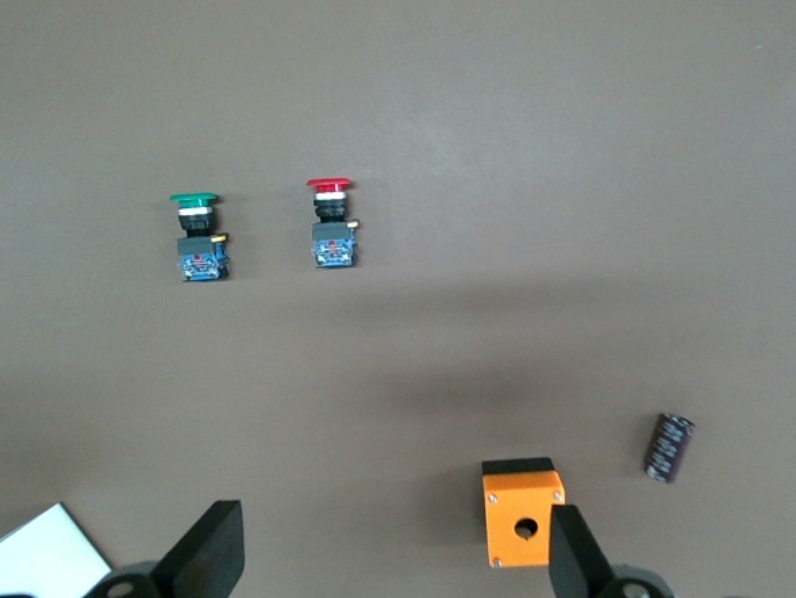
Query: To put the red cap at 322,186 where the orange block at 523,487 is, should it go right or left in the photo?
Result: Right
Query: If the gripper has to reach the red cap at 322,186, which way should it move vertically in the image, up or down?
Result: Up
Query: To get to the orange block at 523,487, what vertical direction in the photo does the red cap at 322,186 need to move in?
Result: Down
